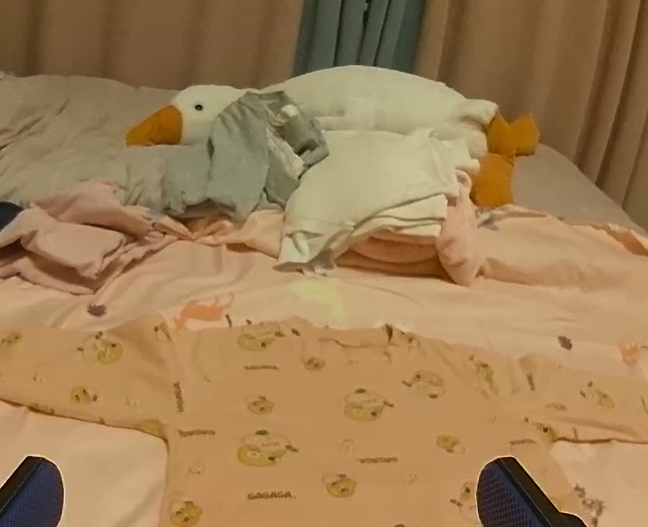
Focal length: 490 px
The depth gap between the surface at 368,443 and the farther surface at 562,85 is 41.0in.
The depth gap between the surface at 296,142 and the farther surface at 85,115 is 10.0in.
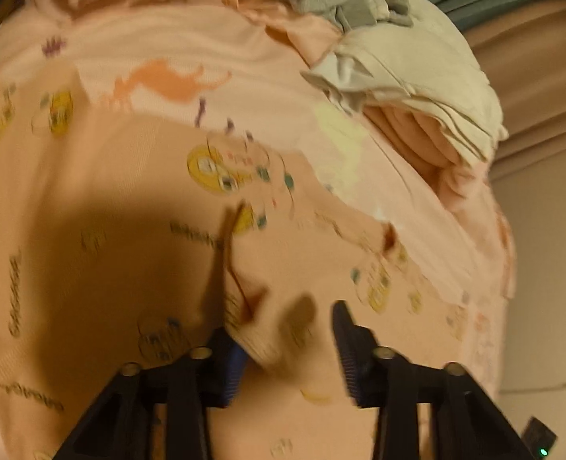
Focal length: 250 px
The depth gap between the surface at 128,314 and the farther surface at 308,415 is 1.0in.
The depth gap between the surface at 220,321 and the farther surface at 401,316 is 3.2in.
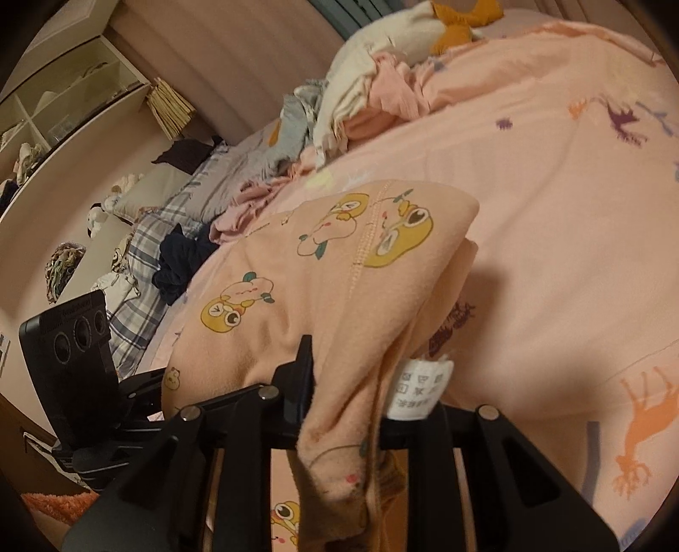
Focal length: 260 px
The depth gap between the surface at 415,266 and the farther surface at 456,306 is 4.0in.
The depth gap between the surface at 214,314 and the farther surface at 230,192 is 29.3in.
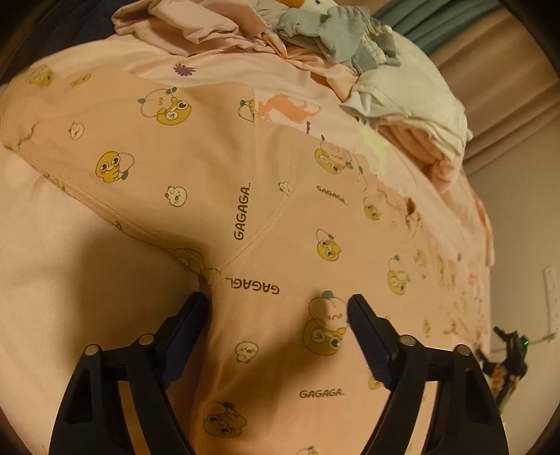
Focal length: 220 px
The depth gap between the surface at 319,409 and the farther surface at 419,287 is 4.4in.
The depth gap between the surface at 198,224 and the farther surface at 325,194 is 2.6in.
